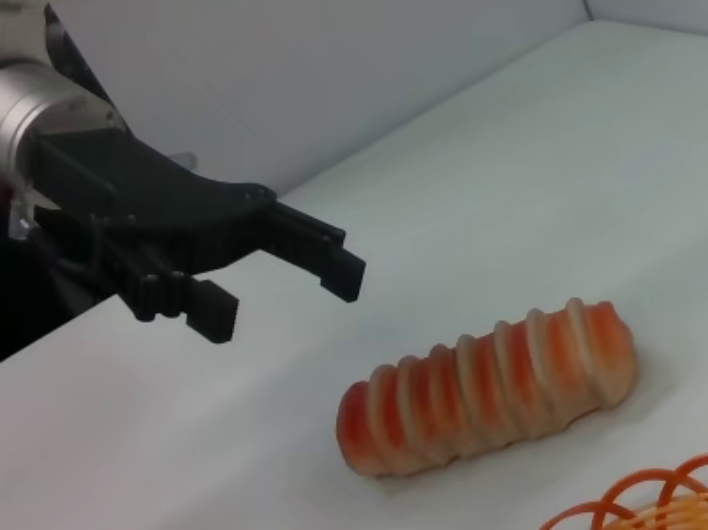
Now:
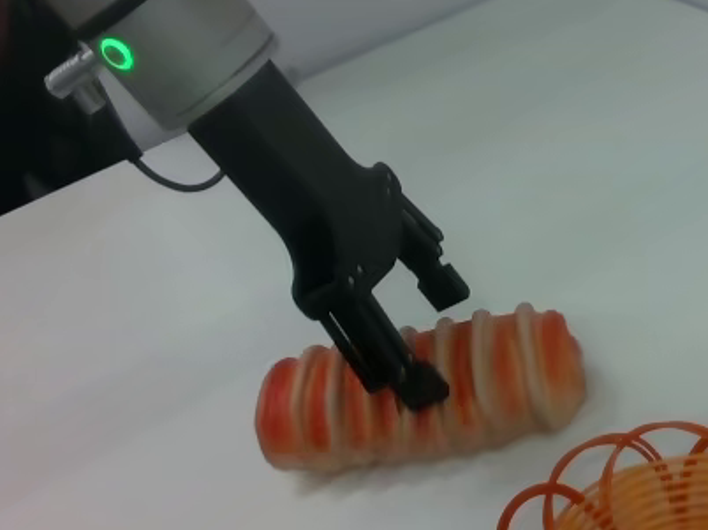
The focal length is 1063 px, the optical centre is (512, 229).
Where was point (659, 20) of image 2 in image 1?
[673, 53]
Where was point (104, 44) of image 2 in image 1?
moved
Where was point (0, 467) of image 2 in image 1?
[102, 520]
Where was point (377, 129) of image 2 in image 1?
[420, 185]
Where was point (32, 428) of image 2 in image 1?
[128, 483]
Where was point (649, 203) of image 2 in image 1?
[681, 207]
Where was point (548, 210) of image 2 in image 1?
[587, 227]
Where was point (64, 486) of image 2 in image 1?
[163, 527]
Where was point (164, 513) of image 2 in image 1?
out of view
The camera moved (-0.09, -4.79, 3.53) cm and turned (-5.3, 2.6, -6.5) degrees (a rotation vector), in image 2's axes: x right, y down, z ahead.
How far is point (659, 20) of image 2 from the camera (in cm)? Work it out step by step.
Same point in image 1: (673, 53)
Lens distortion: small
Without the rotation = (673, 53) rotated by (5.3, -2.6, 6.5) degrees = (651, -31)
Shift in y = -31 - 20 = -51 px
Pixels from centre = -31 - 229 = -260 px
Depth = (focal length × move down - pixels from centre × move ahead) / shift = (1063 × (-4.79) - (-260) × 3.53) / (-51) = (-5091.77 - (-917.8)) / (-51) = -4173.97 / (-51) = 81.8 cm
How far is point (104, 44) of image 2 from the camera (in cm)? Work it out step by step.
Same point in image 1: it moved, so can't triangulate
Depth ≈ 34.9 cm
